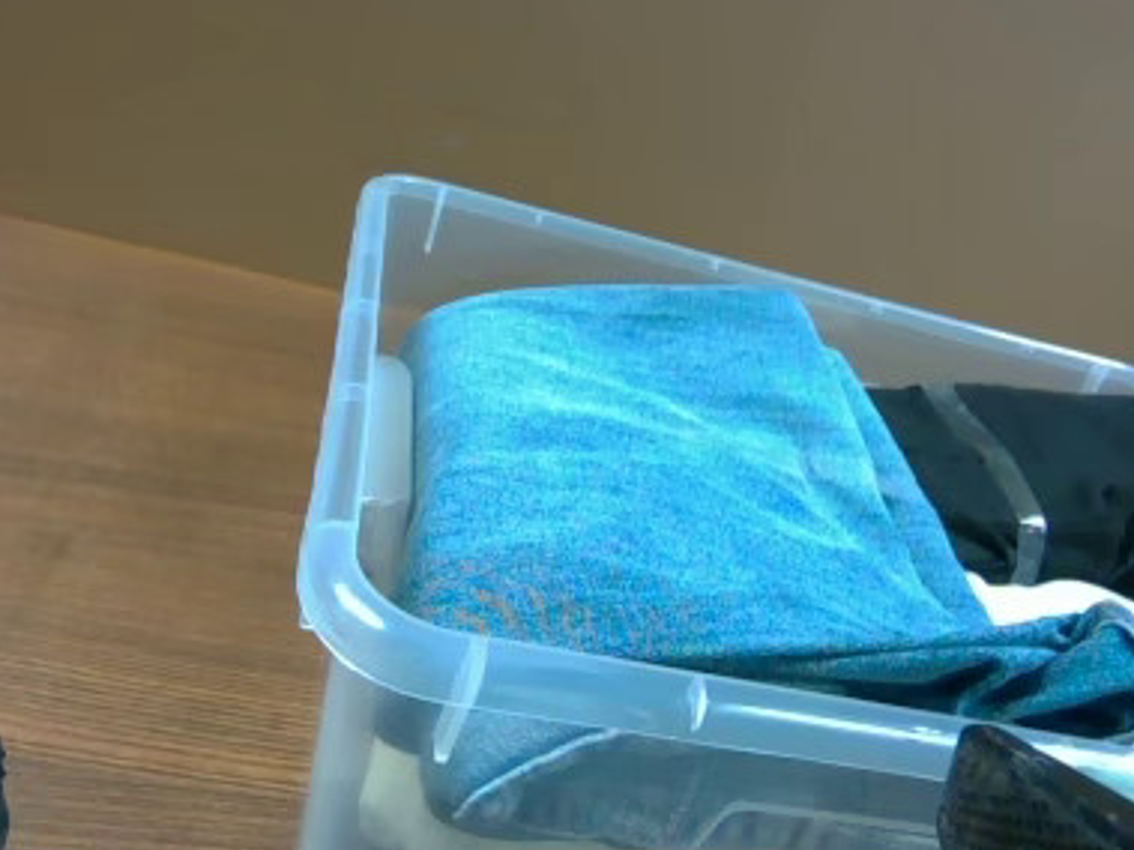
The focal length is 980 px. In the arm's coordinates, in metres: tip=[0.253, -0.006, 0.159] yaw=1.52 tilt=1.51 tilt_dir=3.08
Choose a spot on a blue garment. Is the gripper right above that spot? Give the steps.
Blue garment: pixel (674, 516)
Where the gripper would land: below the picture
Offset right in the picture ≈ 0.069 m
Offset up in the picture ≈ 0.149 m
Picture right, in the arm's axes = (cos(yaw), sin(yaw)) = (cos(1.52), sin(1.52)) = (0.051, 0.999)
Picture up, in the arm's axes = (-sin(yaw), cos(yaw)) = (-0.999, 0.051)
Move = offset right × picture right + offset up × picture up = 0.069 × (0.051, 0.999) + 0.149 × (-0.999, 0.051) = (-0.145, 0.077) m
Goal = tip + move = (0.253, -0.006) + (-0.145, 0.077) = (0.108, 0.071) m
Distance to move = √((-0.145)² + 0.077²) = 0.164 m
Lined up (within 0.02 m)? 0.164 ≥ 0.02, so no
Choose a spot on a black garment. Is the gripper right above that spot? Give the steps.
Black garment: pixel (1087, 444)
Where the gripper would land: below the picture
Offset right in the picture ≈ 0.271 m
Offset up in the picture ≈ 0.275 m
Picture right, in the arm's axes = (cos(yaw), sin(yaw)) = (cos(1.52), sin(1.52)) = (0.051, 0.999)
Picture up, in the arm's axes = (-sin(yaw), cos(yaw)) = (-0.999, 0.051)
Move = offset right × picture right + offset up × picture up = 0.271 × (0.051, 0.999) + 0.275 × (-0.999, 0.051) = (-0.261, 0.285) m
Goal = tip + move = (0.253, -0.006) + (-0.261, 0.285) = (-0.008, 0.279) m
Distance to move = √((-0.261)² + 0.285²) = 0.386 m
Lined up (within 0.02 m)? 0.386 ≥ 0.02, so no
